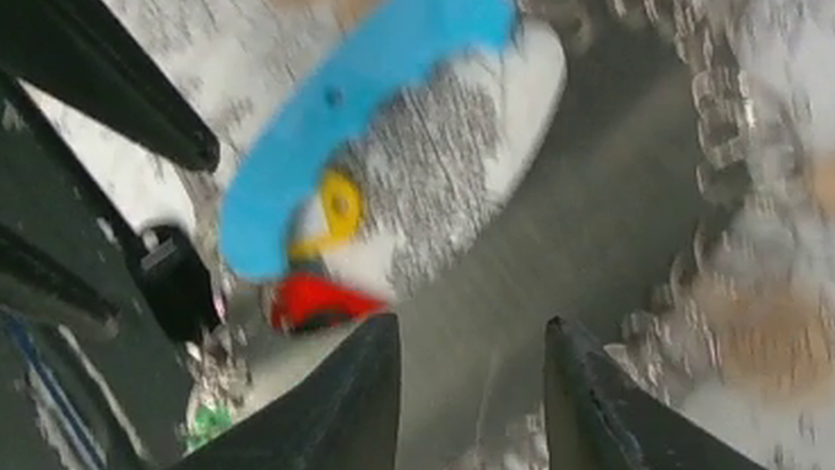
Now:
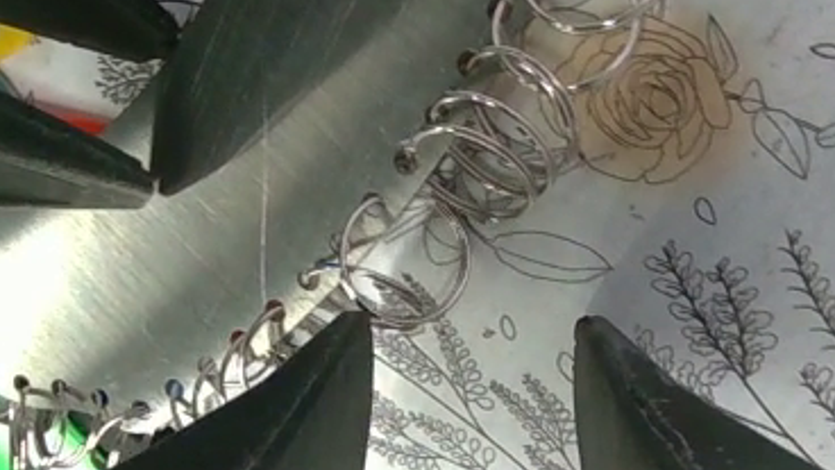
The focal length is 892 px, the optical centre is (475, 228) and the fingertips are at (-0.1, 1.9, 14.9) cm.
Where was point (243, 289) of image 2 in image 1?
[464, 432]
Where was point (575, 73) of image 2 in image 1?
[723, 317]
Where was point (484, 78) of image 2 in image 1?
[661, 311]
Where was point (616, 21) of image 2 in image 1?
[755, 285]
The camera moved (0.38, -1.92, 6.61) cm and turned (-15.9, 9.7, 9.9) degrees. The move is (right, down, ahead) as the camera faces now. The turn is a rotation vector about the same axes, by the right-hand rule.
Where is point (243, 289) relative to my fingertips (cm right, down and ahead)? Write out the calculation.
Same point in image 1: (464, 432)
Lens distortion: small
Corrected for the turn = (464, 432) rotated by (15.9, -9.7, -9.9) degrees = (327, 195)
Disparity in y = 195 - 289 = -94 px
Pixels from centre = 195 - 228 = -33 px
Depth = (focal length × move down - pixels from centre × move ahead) / disparity = (892 × (-1.92) - (-33) × 6.61) / (-94) = (-1712.64 - (-218.13)) / (-94) = -1494.51 / (-94) = 15.9 cm
Right of the camera = (x - centre x) × depth / focal length = (243 - 475) × 15.9 / 892 = -4.1 cm
Down from the camera = (y - centre y) × depth / focal length = (289 - 228) × 15.9 / 892 = 1.1 cm
Offset = (right, down, depth) - fingertips = (-4.1, 1.1, 15.9) - (-0.1, 1.9, 14.9) = (-4.0, -0.8, 1.0) cm
Would closing now pinch that exact spot? maybe
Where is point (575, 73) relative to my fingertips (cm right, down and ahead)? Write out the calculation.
Same point in image 1: (723, 317)
Lens distortion: small
Corrected for the turn = (723, 317) rotated by (15.9, -9.7, -9.9) degrees = (559, 39)
Disparity in y = 39 - 73 = -34 px
Pixels from centre = 39 - 228 = -189 px
Depth = (focal length × move down - pixels from centre × move ahead) / disparity = (892 × (-1.92) - (-189) × 6.61) / (-34) = (-1712.64 - (-1249.29)) / (-34) = -463.35 / (-34) = 13.6 cm
Right of the camera = (x - centre x) × depth / focal length = (575 - 475) × 13.6 / 892 = 1.5 cm
Down from the camera = (y - centre y) × depth / focal length = (73 - 228) × 13.6 / 892 = -2.4 cm
Offset = (right, down, depth) - fingertips = (1.5, -2.4, 13.6) - (-0.1, 1.9, 14.9) = (1.6, -4.3, -1.3) cm
Would closing now pinch that exact spot? no
